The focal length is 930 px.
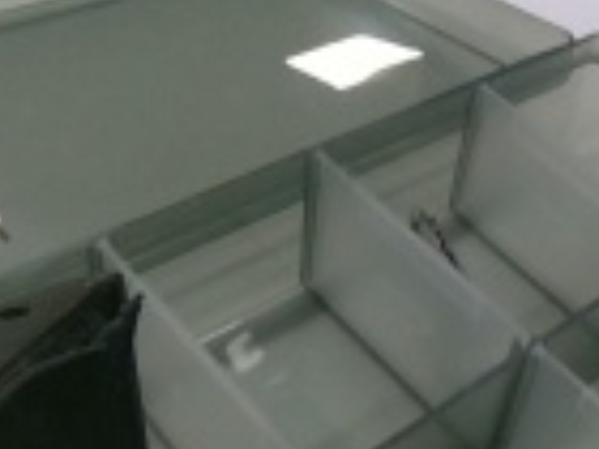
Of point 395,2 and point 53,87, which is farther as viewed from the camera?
point 395,2

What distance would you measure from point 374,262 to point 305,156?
0.088ft

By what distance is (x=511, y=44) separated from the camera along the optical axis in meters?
0.28

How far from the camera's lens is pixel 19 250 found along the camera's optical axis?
0.766 feet

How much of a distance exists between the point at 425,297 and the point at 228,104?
4.32 inches

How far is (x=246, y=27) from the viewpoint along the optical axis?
30.1 cm

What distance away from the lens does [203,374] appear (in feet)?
0.52

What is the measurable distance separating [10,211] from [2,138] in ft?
0.09

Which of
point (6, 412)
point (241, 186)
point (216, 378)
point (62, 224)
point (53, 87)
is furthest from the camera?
point (53, 87)

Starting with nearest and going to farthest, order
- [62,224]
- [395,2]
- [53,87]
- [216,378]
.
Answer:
[216,378] → [62,224] → [53,87] → [395,2]

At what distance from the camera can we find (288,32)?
30.1 centimetres

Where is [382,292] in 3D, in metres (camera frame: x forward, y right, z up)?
(0.199, 0.018, -0.015)

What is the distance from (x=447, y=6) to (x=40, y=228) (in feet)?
0.46

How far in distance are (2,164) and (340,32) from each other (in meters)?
0.11

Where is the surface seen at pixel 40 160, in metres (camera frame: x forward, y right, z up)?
(0.256, -0.063, 0.015)

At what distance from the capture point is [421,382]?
199mm

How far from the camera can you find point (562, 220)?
0.21 m

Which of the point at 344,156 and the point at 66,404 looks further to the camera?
the point at 344,156

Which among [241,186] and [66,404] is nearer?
[66,404]

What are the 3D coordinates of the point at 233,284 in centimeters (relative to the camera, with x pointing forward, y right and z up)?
(22.6, -1.4, -1.4)

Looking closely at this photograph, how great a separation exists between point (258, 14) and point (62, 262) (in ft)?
0.49

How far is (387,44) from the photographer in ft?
0.98

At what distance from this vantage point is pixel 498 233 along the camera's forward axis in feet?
0.77
